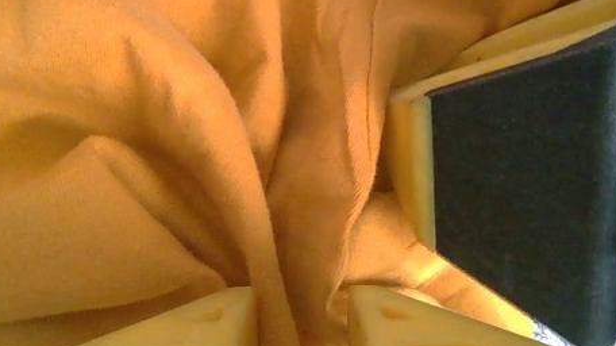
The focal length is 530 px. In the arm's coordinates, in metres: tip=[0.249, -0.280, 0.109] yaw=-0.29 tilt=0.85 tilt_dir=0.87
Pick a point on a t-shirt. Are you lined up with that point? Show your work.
T-shirt: at (168, 62)
Spot straight below the gripper: (297, 309)
Error right in the picture: about -0.026 m
Error up in the picture: about 0.045 m
Picture right, in the arm's axes = (cos(yaw), sin(yaw)) = (cos(-0.29), sin(-0.29)) = (0.958, -0.286)
Picture up, in the arm's axes = (-sin(yaw), cos(yaw)) = (0.286, 0.958)
Move = error right * picture right + error up * picture up = -0.026 * (0.958, -0.286) + 0.045 * (0.286, 0.958) = (-0.012, 0.051) m
New position = tip + move = (0.249, -0.280) + (-0.012, 0.051) = (0.237, -0.229) m
Length of the move = sqrt((-0.012)^2 + 0.051^2) = 0.052 m
Lined up (within 0.02 m)? 0.052 >= 0.02, so no
